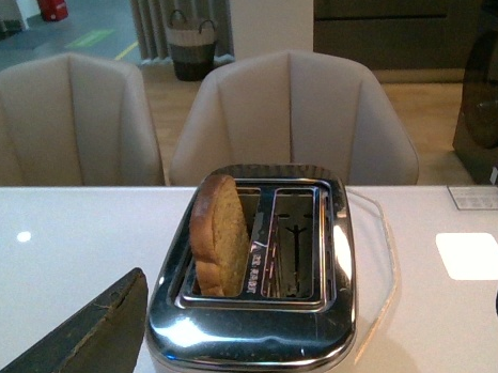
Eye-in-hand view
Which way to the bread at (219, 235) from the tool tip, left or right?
Left
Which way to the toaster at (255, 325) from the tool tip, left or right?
Left
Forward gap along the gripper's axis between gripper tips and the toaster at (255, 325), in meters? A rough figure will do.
0.12 m
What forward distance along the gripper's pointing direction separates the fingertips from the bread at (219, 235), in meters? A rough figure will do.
0.19 m
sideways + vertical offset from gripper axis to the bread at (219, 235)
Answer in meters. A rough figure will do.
Left: 0.06 m / down: 0.12 m
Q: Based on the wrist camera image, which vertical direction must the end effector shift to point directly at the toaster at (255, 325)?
Down
